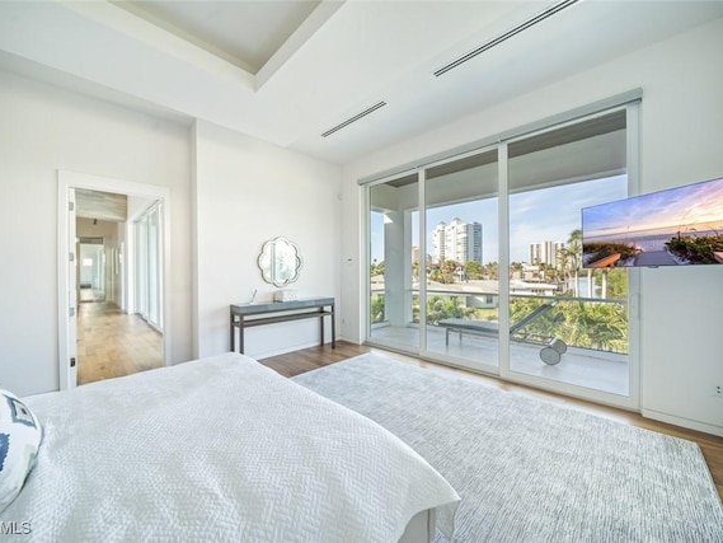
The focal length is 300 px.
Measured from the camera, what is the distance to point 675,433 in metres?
2.34

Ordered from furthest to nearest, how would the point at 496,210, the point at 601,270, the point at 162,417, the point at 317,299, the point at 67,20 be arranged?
the point at 317,299 > the point at 496,210 > the point at 601,270 > the point at 67,20 > the point at 162,417

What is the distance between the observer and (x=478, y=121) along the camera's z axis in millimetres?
3574

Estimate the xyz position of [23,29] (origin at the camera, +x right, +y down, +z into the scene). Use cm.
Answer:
(-236, -168, 196)

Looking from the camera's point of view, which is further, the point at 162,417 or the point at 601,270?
the point at 601,270

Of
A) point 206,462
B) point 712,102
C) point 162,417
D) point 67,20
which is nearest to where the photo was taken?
point 206,462

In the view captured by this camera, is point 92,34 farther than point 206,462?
Yes

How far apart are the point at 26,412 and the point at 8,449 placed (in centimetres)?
26

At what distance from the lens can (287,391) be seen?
59.9 inches

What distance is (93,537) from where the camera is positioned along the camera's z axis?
2.25 feet

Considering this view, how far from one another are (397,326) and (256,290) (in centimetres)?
227

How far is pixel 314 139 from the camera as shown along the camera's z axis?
4.21 meters

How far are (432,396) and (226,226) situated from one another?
3190 millimetres

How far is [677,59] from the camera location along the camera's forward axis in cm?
248

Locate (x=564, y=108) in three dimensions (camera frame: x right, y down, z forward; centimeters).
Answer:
(198, -160, 299)

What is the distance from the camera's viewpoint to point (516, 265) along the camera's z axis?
3.43 metres

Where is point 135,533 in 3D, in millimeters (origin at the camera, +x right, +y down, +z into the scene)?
(-562, 648, 709)

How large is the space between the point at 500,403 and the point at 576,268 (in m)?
1.58

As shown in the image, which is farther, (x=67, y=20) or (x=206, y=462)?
(x=67, y=20)

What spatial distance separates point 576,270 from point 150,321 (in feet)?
24.0

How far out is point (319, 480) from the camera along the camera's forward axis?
922 mm

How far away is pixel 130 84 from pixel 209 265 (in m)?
1.95

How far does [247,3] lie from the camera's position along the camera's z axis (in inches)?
85.8
